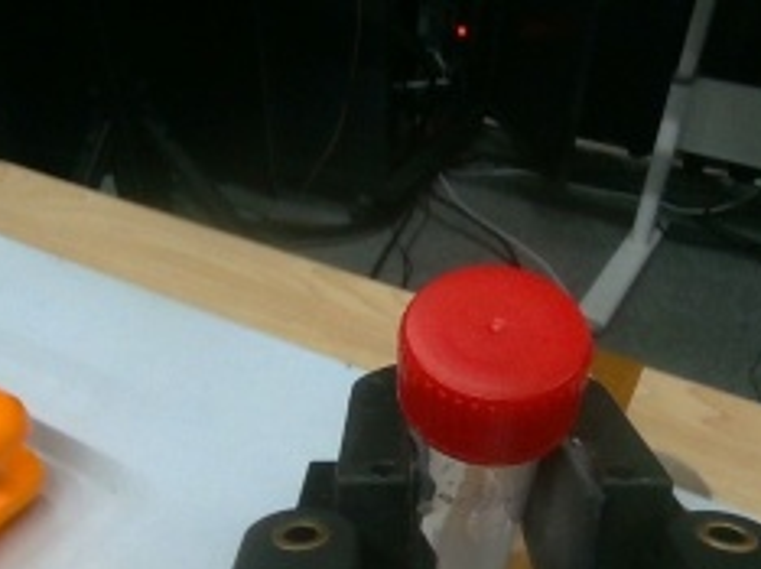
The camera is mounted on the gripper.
**Using clock directions with 12 straight ahead, is the red cap at (495, 349) nearer 3 o'clock or 9 o'clock for someone in front of the camera facing it?**
9 o'clock

**Suppose two grippers wait at opposite side edges of the image. Which one, left or right, has the longer reach to the red cap at (495, 349)?**
left

